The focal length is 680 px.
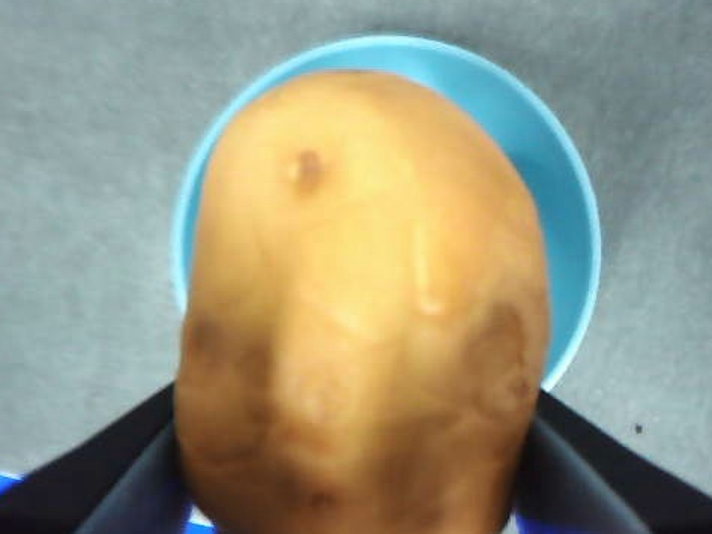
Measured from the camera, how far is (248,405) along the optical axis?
0.084 metres

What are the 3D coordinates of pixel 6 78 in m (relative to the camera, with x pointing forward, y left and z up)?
(0.272, 0.140, 0.076)

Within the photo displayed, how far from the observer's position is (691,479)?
0.233 metres

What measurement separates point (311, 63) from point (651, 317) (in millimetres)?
143

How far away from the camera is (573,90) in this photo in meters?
0.236

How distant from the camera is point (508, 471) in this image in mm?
98

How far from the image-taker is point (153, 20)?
0.857 feet

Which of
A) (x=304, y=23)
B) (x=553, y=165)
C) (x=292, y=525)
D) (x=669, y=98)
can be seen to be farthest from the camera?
(x=304, y=23)

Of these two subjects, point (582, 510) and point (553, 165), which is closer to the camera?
point (582, 510)

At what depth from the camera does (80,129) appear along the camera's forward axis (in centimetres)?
26.7

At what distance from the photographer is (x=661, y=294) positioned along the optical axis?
23.3 cm

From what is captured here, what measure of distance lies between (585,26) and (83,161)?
0.638 ft

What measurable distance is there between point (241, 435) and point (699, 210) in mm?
199

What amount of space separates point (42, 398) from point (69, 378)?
1.4cm

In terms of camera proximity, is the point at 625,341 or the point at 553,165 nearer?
the point at 553,165

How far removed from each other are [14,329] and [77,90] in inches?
3.89

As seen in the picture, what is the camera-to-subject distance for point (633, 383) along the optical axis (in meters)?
0.236

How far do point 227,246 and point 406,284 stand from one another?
25 mm

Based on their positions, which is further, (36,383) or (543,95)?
(36,383)

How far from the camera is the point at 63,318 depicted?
0.271 metres

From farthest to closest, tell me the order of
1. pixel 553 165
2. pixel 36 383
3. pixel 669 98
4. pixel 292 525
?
pixel 36 383 > pixel 669 98 > pixel 553 165 > pixel 292 525

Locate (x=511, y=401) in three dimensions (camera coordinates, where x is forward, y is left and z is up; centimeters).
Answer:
(9.3, -2.1, -1.8)

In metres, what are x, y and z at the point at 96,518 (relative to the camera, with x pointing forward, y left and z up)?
(0.082, 0.031, -0.030)
